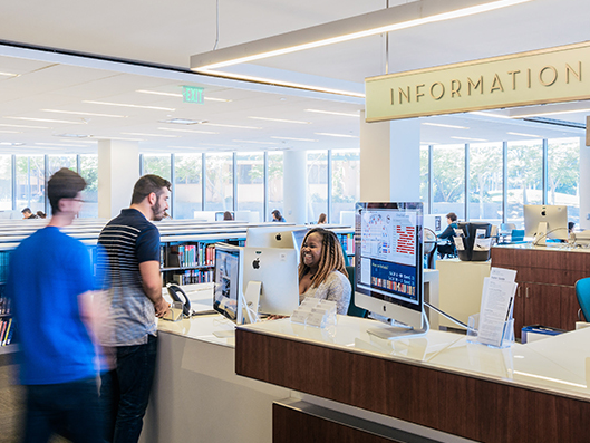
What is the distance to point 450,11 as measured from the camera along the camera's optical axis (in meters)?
3.69

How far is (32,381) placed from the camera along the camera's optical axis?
2.68 metres

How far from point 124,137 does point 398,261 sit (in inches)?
529

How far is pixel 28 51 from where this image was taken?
7.16m

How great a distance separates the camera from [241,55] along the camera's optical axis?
5.00 m

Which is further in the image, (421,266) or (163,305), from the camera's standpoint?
(163,305)

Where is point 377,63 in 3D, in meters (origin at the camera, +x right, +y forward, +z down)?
(0.91, 7.88, -1.73)

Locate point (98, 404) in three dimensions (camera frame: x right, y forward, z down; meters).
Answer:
(-0.77, 2.77, 0.72)

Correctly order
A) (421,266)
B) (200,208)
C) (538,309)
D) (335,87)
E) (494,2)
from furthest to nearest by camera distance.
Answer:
(200,208) → (335,87) → (538,309) → (494,2) → (421,266)

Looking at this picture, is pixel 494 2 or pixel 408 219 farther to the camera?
pixel 494 2

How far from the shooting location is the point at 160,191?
11.9ft

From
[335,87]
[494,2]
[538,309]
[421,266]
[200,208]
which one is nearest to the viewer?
[421,266]

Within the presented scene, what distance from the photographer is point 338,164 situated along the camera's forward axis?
1990 cm

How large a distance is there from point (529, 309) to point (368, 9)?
3743 millimetres

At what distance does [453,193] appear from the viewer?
706 inches

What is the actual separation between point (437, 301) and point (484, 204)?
9.78 meters

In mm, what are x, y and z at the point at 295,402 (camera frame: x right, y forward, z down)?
(1, 2835, 737)

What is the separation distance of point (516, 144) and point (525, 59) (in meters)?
13.5

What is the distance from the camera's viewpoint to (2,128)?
1392 centimetres

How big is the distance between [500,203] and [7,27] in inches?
514

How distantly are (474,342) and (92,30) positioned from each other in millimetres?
5119

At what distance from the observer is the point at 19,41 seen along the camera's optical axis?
23.0 ft

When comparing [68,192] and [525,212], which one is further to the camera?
[525,212]
